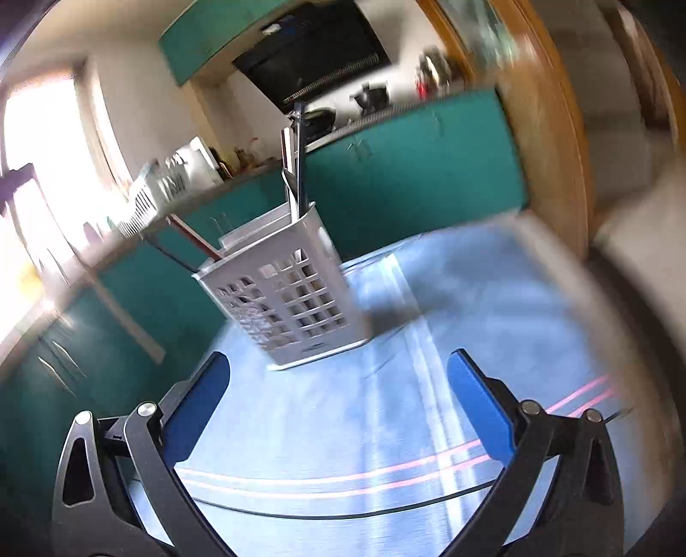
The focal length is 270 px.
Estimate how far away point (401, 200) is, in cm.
142.9
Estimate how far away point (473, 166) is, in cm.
120.5
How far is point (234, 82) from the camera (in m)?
1.61
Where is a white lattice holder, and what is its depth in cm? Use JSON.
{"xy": [279, 283], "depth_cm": 25.7}
